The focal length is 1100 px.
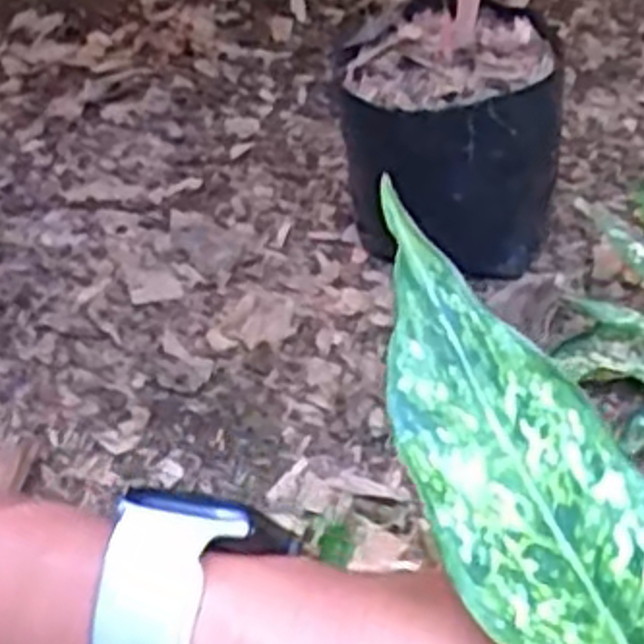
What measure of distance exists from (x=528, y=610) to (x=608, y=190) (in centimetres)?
46.4

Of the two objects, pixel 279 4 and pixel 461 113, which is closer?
pixel 461 113

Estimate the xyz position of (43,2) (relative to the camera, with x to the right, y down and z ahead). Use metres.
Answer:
(-0.235, -0.270, 0.935)

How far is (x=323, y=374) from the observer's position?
0.573 meters

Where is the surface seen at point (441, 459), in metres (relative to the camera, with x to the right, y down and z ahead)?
(0.027, 0.031, 0.247)

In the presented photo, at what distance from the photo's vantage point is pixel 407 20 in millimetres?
610

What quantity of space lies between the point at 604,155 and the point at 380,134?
0.647 ft

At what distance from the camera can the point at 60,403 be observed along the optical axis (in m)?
0.563

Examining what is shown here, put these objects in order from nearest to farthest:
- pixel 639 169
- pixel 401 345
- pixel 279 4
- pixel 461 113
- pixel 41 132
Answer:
pixel 401 345, pixel 461 113, pixel 639 169, pixel 41 132, pixel 279 4

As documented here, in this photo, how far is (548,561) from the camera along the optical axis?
0.247m

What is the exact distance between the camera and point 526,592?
24.3 centimetres

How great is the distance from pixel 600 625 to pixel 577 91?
0.546 metres

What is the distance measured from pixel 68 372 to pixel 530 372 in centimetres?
37.6

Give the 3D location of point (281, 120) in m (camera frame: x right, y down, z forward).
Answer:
(-0.028, -0.139, 0.758)

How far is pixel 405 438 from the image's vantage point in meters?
0.249

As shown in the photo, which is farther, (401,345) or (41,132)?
(41,132)

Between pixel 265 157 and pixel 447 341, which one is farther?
pixel 265 157

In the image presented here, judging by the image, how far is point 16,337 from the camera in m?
0.615

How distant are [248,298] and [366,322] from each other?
68 mm

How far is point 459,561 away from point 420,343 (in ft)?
0.163

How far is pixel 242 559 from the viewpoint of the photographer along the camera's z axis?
272 mm

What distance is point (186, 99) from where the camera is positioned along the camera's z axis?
2.587 ft

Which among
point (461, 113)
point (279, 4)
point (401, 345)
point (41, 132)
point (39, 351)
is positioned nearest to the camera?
point (401, 345)
